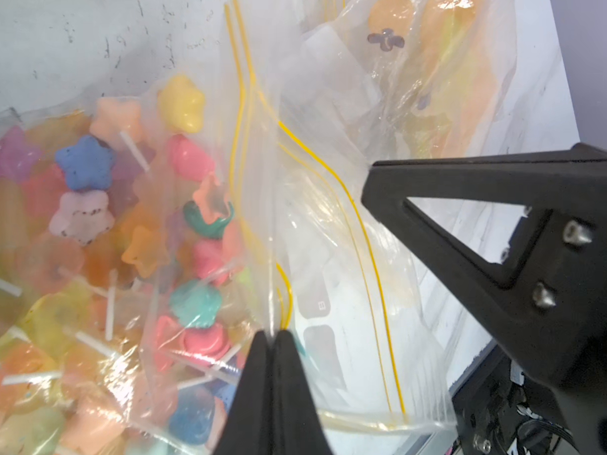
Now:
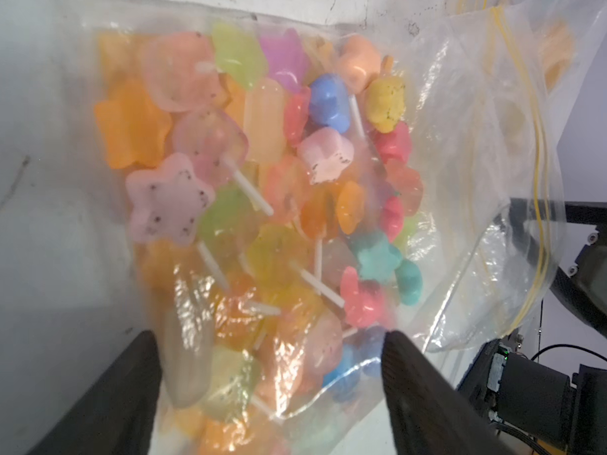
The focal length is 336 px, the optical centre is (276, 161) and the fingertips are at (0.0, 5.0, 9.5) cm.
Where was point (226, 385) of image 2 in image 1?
[16, 445]
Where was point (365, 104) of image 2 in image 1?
[147, 141]
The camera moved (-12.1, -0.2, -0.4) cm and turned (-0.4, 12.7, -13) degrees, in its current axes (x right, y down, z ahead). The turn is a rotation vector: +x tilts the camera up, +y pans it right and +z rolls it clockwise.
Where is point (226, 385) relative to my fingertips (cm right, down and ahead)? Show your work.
Match in image 1: (16, 445)
Lens distortion: small
Without the rotation = (16, 445) rotated by (0.4, -12.7, 13) degrees = (-209, 424)
Parallax in x = -209 - 226 = -435 px
Pixels from centre = -209 - 276 = -485 px
Depth = (focal length * move right - pixels from centre * move ahead) / parallax = (336 * (-12.1) - (-485) * (-0.4)) / (-435) = (-4065.6 - 194) / (-435) = -4259.6 / (-435) = 9.8 cm
Right of the camera: about -1.5 cm
Down from the camera: about 6.1 cm
From the fingertips = (right, down, depth) - fingertips = (-1.5, 6.1, 9.8) - (0.0, 5.0, 9.5) = (-1.5, 1.1, 0.3) cm
If I closed now, would that point be between the fingertips? maybe
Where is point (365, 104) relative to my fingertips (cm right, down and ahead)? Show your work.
Match in image 1: (147, 141)
Lens distortion: small
Without the rotation = (147, 141) rotated by (0.4, -12.7, 13) degrees = (62, 95)
Parallax in x = 62 - 365 = -303 px
Pixels from centre = 62 - 276 = -214 px
Depth = (focal length * move right - pixels from centre * move ahead) / parallax = (336 * (-12.1) - (-214) * (-0.4)) / (-303) = (-4065.6 - 85.6) / (-303) = -4151.2 / (-303) = 13.7 cm
Right of the camera = (x - centre x) * depth / focal length = (365 - 276) * 13.7 / 336 = 3.6 cm
Down from the camera = (y - centre y) * depth / focal length = (104 - 161) * 13.7 / 336 = -2.3 cm
From the fingertips = (right, down, depth) - fingertips = (3.6, -2.3, 13.7) - (0.0, 5.0, 9.5) = (3.6, -7.3, 4.2) cm
If I closed now, would that point be between the fingertips? no
